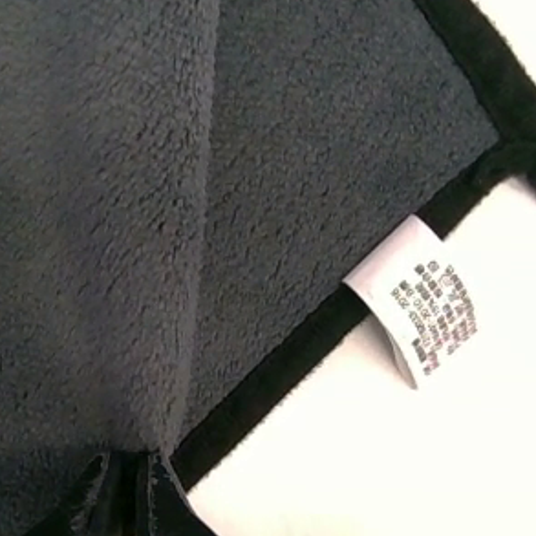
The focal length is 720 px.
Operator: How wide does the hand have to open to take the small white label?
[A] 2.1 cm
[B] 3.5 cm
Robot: A
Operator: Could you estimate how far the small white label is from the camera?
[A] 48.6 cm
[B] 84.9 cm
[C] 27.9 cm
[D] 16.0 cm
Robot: D
